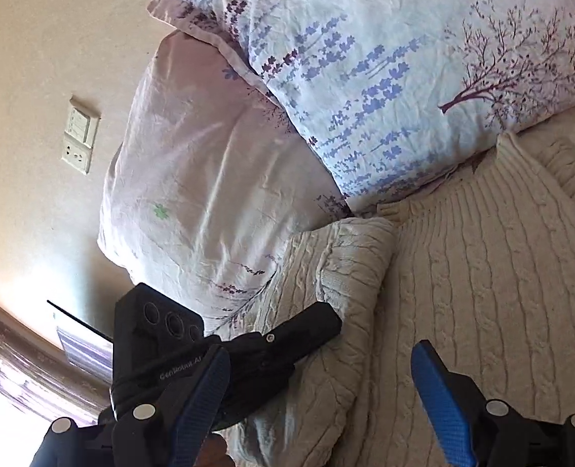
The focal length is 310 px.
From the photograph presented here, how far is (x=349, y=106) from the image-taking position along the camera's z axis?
0.246 metres

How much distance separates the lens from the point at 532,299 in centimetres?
12.0

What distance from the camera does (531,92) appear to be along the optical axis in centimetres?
15.1

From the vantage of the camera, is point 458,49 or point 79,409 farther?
point 79,409

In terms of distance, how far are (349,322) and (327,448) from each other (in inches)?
3.13

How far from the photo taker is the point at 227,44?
304 mm

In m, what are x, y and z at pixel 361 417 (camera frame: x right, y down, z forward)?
(0.044, 0.113, 0.164)

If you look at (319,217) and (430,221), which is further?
(319,217)

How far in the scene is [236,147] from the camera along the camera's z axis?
0.341 meters

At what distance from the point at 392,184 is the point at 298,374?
0.602ft

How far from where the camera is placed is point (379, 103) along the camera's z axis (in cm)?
22.6

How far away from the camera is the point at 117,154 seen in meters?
0.413

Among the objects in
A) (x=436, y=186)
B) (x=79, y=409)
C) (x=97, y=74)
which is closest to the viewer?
(x=436, y=186)

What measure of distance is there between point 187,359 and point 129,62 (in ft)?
1.539

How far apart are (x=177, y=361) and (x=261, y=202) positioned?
0.246 metres

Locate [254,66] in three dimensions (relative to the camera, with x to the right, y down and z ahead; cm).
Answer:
(-3.8, -17.3, 28.9)

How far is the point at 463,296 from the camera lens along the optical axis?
163 millimetres

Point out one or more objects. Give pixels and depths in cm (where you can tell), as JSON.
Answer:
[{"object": "folded-over sleeve", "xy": [347, 282], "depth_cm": 20.4}, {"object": "cream cable-knit sweater", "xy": [499, 292]}, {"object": "pillows", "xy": [398, 49], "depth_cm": 19.1}]
